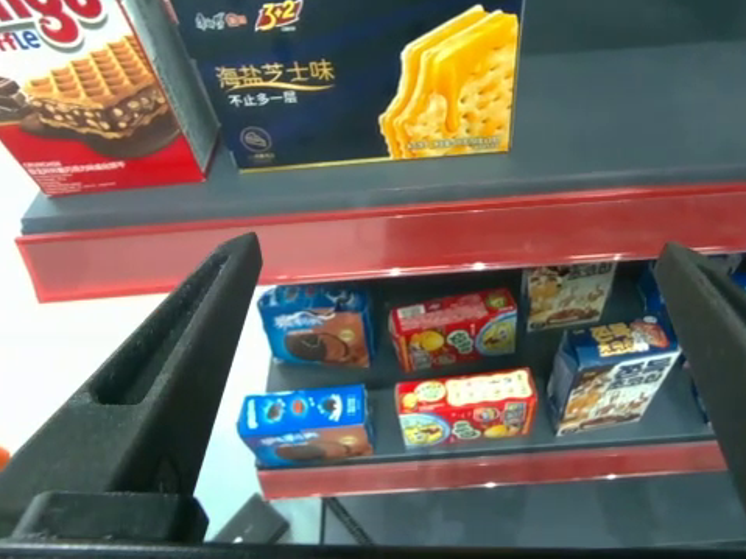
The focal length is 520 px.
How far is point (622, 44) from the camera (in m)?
0.361
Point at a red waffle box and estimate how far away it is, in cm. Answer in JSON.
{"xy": [75, 92], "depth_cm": 24.3}
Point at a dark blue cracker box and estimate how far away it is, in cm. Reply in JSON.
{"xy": [355, 77], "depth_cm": 24.4}
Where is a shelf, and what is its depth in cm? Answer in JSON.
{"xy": [544, 225], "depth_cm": 27.1}
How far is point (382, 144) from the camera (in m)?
0.274
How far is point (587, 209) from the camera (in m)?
0.269
